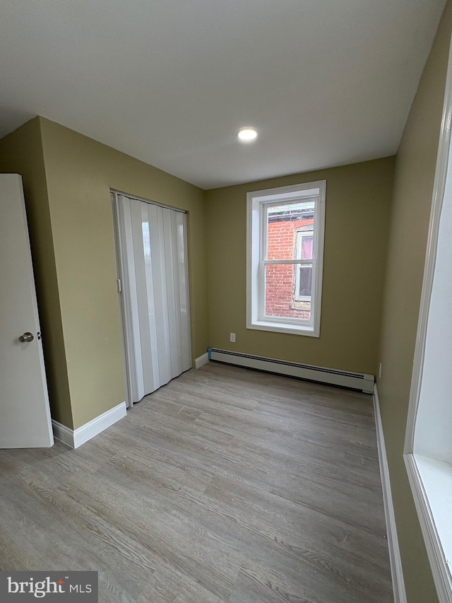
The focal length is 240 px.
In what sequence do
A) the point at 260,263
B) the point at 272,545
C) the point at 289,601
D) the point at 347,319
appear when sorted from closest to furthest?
the point at 289,601 → the point at 272,545 → the point at 347,319 → the point at 260,263

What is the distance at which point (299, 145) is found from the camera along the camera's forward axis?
6.65 feet

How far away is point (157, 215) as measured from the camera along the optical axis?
257 centimetres

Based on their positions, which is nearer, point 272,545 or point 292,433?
point 272,545

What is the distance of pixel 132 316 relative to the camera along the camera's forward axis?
2.40m

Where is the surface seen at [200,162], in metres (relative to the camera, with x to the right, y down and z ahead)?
(-0.24, -1.36, 2.37)

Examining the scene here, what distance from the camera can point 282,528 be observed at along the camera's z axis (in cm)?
129

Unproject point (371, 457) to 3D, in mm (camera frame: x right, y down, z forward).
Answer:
(1059, 1128, 1764)

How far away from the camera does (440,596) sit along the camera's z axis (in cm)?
62

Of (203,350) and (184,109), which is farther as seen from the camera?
(203,350)

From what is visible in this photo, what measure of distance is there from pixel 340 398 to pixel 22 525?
8.54 feet

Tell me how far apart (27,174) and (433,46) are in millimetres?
2412

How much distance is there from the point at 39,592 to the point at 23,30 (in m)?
2.39

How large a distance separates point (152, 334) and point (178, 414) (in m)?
0.86

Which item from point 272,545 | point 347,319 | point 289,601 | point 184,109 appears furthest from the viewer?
point 347,319

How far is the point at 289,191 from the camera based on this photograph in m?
2.77

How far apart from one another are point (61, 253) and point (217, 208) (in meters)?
2.03

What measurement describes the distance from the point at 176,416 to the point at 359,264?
7.78 feet

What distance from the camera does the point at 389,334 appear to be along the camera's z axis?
178 centimetres

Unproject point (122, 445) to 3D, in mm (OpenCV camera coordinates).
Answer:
(-819, 1134, 1922)

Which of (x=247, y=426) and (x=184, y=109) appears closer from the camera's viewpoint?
(x=184, y=109)

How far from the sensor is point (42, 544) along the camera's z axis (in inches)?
47.8

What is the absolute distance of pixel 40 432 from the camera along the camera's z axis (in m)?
1.88
